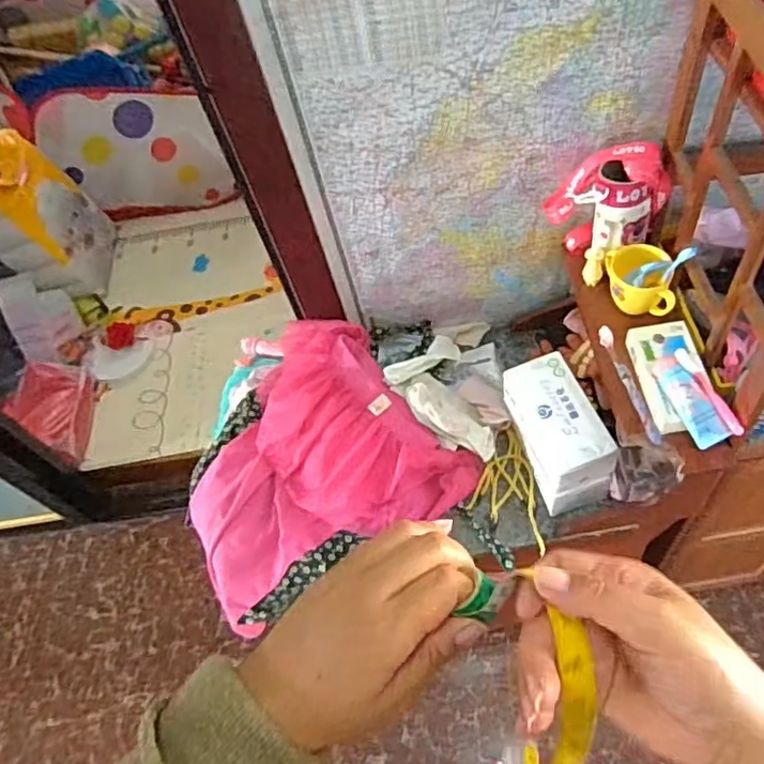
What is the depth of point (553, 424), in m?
0.888
